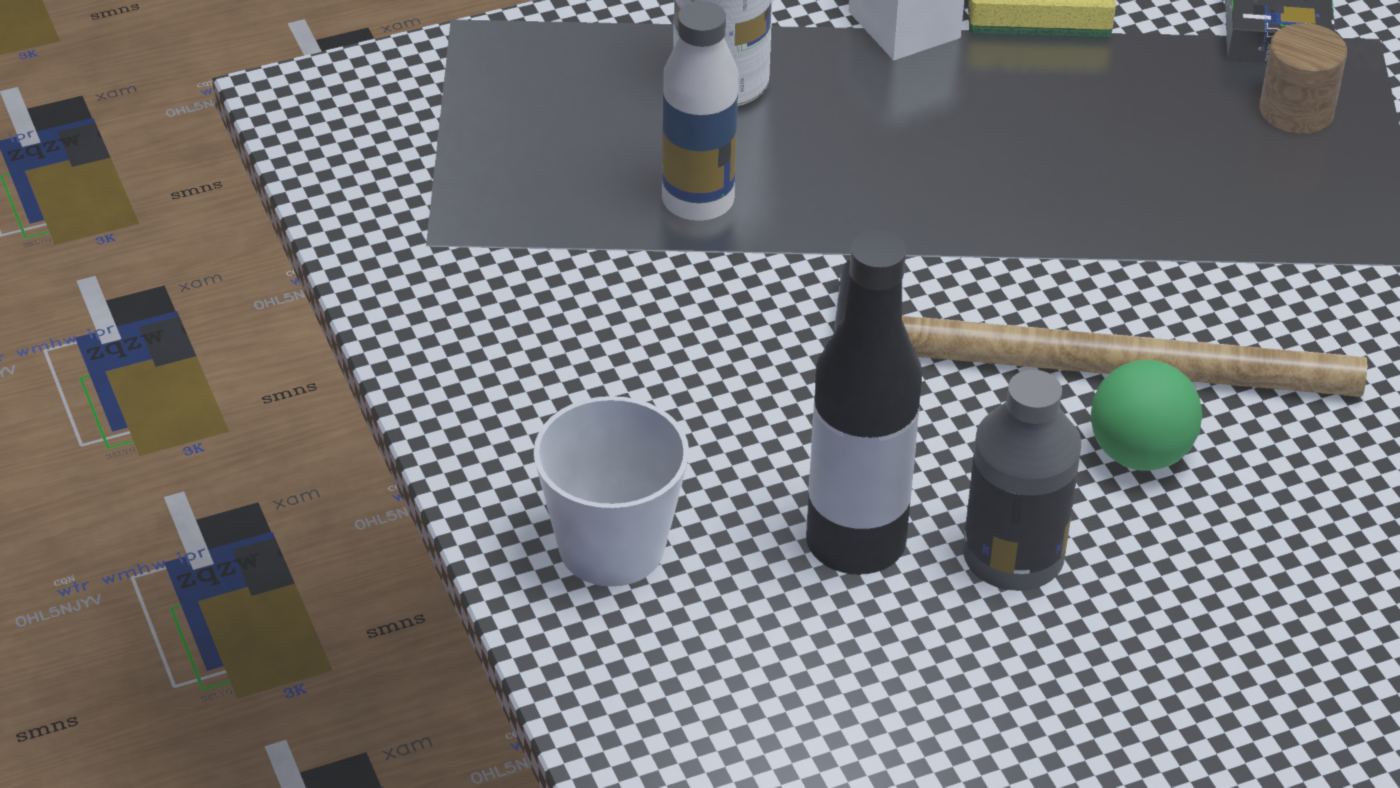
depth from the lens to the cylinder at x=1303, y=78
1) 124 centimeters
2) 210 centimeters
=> 2
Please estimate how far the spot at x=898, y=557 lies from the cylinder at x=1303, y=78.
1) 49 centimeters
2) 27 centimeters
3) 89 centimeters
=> 1
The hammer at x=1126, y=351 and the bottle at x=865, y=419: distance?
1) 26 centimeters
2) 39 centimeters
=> 1
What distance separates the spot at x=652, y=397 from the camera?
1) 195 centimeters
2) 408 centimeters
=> 1
